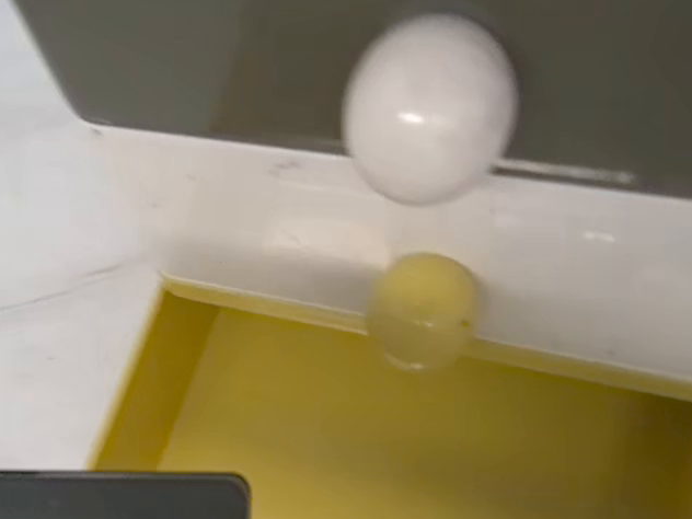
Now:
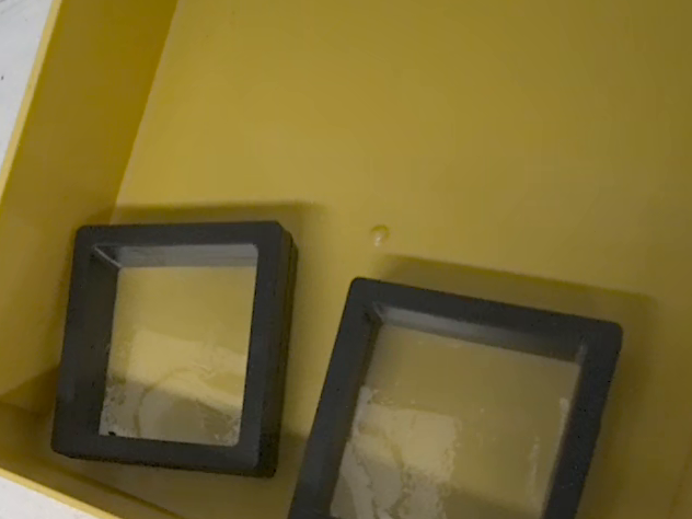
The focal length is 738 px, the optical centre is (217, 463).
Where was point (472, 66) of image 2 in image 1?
[443, 420]
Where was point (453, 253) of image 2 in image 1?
out of view
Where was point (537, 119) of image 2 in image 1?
[491, 468]
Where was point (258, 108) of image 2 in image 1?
[276, 425]
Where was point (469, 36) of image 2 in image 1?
[440, 397]
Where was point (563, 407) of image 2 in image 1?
out of view
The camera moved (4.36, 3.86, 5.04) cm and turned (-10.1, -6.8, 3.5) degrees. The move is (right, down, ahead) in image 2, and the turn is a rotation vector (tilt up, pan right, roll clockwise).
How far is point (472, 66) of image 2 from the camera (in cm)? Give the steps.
Match in image 1: (443, 420)
Lens distortion: small, but non-square pixels can throw off triangulation
Depth ≈ 22.0 cm
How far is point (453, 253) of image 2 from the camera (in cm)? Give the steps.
Match in image 1: out of view, so can't triangulate
Depth ≈ 21.7 cm
